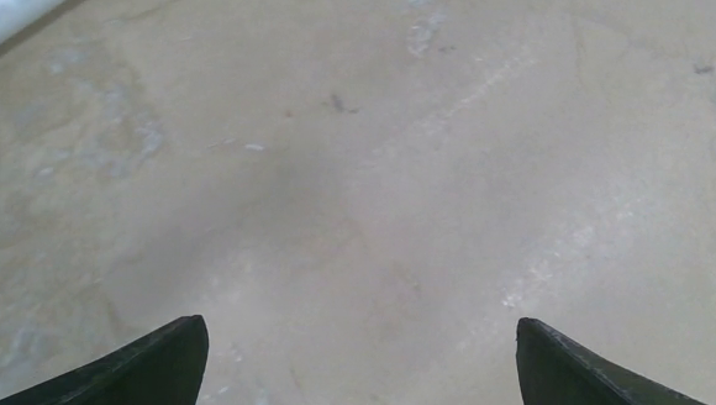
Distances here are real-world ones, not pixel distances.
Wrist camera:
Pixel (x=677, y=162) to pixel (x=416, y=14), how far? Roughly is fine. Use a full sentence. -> Measured in 3D, the distance from pixel (x=677, y=162) to pixel (x=416, y=14) is 19 cm.
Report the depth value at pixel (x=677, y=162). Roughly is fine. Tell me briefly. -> Pixel (x=677, y=162) has a depth from the camera of 33 cm.
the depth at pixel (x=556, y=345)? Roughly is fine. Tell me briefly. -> Pixel (x=556, y=345) has a depth from the camera of 11 cm.
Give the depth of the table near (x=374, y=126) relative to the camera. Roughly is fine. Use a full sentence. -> Relative to the camera, the table near (x=374, y=126) sits at a depth of 31 cm.
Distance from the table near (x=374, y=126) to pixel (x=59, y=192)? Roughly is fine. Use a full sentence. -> The vector from pixel (x=59, y=192) to the table near (x=374, y=126) has a length of 18 cm.
